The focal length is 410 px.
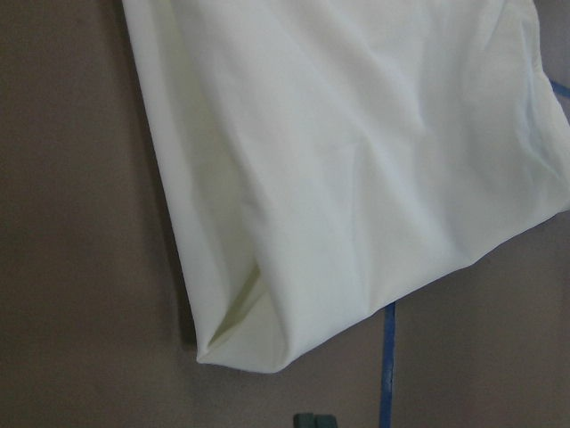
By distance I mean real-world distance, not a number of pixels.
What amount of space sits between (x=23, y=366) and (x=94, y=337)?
0.03 meters

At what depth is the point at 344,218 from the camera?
25.1 cm

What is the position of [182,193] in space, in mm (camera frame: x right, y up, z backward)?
(-51, 11, -204)

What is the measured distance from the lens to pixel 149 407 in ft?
0.64

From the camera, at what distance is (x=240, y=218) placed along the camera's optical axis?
0.22 metres

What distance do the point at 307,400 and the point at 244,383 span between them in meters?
0.04

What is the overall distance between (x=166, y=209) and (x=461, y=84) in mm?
249

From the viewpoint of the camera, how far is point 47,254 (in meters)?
0.18

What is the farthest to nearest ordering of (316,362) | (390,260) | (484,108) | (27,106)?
(484,108), (390,260), (316,362), (27,106)

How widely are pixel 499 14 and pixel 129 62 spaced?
31.4 centimetres

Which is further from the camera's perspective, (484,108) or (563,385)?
(563,385)

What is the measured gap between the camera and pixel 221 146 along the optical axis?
8.43 inches

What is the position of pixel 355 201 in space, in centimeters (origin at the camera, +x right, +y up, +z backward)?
(4.4, 1.0, -25.7)

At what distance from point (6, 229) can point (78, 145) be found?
0.05m

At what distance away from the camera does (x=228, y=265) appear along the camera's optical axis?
0.21 meters

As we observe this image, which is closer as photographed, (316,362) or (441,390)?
(316,362)

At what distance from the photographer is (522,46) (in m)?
0.36

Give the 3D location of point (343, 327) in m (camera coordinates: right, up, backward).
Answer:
(0.035, -0.067, -0.249)

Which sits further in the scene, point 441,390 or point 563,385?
point 563,385

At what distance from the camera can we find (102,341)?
18.6 cm

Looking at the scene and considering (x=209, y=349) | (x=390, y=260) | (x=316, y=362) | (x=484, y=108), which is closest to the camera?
(x=209, y=349)

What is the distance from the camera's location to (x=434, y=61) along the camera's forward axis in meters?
0.31
